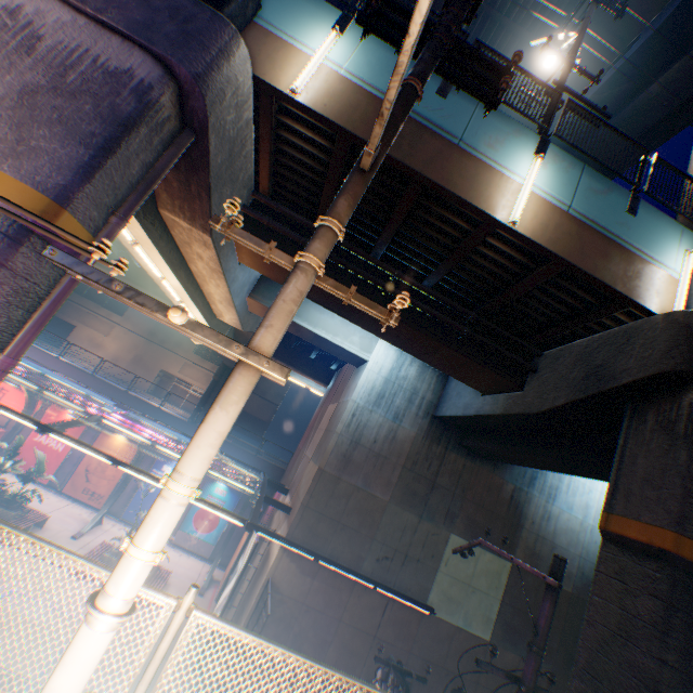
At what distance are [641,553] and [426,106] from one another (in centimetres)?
943

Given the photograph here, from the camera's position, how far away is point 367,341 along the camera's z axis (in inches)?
606

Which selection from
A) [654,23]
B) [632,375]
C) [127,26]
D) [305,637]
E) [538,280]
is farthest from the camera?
[654,23]

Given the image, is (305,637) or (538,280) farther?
(305,637)

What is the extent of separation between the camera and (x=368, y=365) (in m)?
15.1

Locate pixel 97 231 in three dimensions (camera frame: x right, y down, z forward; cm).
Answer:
(-404, -187, 563)

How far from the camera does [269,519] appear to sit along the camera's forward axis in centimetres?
1992

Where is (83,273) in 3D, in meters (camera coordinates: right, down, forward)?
(-1.79, -0.50, 2.36)

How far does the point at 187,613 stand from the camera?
2883mm

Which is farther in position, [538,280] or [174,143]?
[538,280]

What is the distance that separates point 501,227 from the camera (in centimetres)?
724

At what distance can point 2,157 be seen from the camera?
4.69 metres

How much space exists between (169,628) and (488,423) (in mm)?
11491

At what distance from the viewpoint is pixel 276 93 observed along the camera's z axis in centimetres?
678

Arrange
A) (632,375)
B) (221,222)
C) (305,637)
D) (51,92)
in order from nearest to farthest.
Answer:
(221,222)
(51,92)
(632,375)
(305,637)

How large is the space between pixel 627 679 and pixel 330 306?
1014cm

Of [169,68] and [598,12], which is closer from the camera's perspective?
[169,68]

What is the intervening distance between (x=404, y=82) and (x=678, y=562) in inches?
319

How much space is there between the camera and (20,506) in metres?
16.0

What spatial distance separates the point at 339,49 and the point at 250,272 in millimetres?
7790

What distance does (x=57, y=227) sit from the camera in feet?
7.91

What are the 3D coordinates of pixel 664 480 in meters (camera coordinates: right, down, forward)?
(5.68, 2.39, 6.19)

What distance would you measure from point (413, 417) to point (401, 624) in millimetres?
7823
